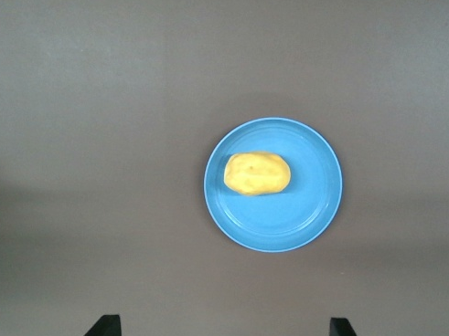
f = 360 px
For someone standing in front of the camera and facing it, is the plate at (304,213) to their right or left?
=> Left.
Suppose a robot must pull the plate at (304,213), not push it, so it ends up further off-centre in the image. Which side of the plate at (304,213) should the gripper hold, right or left?
=> Right.
